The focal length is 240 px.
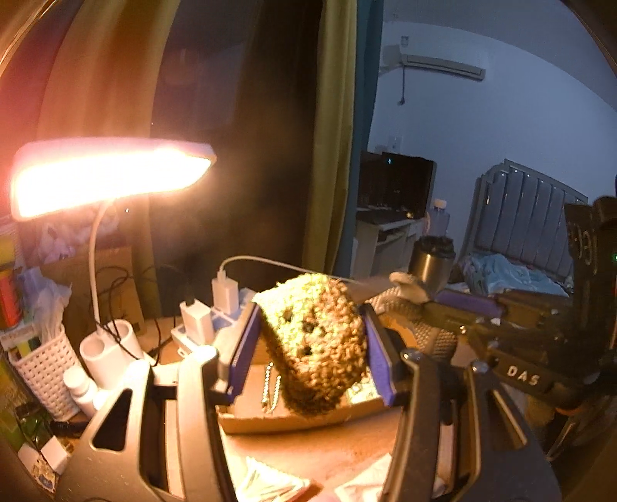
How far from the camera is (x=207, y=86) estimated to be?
62.0cm

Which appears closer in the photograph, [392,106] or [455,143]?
[455,143]

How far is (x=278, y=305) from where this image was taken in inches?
4.41

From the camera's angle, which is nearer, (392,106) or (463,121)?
(463,121)

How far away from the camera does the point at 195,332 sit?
0.293 metres

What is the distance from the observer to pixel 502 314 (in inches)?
5.31

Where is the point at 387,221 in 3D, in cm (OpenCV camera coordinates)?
(46.3, -16.1, 129.5)

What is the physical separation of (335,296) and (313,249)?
0.879 meters

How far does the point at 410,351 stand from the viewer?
77 millimetres

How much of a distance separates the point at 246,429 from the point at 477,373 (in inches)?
9.42

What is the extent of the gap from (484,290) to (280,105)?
1.461 meters

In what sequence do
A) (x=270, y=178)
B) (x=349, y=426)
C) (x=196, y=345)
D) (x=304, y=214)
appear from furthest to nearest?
(x=304, y=214)
(x=270, y=178)
(x=196, y=345)
(x=349, y=426)

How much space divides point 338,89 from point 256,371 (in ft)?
3.174

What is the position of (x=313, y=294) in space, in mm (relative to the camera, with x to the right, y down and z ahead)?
(3, 21, 112)

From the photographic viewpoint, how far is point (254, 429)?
198 millimetres

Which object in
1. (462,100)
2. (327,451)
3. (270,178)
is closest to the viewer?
(327,451)

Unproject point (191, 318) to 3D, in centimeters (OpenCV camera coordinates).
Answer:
(-15.8, 9.4, 28.5)

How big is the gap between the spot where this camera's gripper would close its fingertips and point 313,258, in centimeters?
87.7

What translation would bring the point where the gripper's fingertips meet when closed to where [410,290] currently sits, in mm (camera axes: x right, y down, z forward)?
(74, -6, 24)

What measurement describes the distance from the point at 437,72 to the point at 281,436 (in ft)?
8.299

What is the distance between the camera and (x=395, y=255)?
1.634 meters

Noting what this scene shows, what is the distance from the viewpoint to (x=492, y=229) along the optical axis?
159.2cm

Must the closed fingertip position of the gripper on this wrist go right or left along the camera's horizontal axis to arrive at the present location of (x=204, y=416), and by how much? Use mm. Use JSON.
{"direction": "left", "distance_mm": 27}

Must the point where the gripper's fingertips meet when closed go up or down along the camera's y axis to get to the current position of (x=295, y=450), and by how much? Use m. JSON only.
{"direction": "down", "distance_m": 0.191}

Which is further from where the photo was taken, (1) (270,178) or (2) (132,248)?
(1) (270,178)

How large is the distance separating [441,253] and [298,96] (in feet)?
2.839

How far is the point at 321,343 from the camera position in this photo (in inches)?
3.86
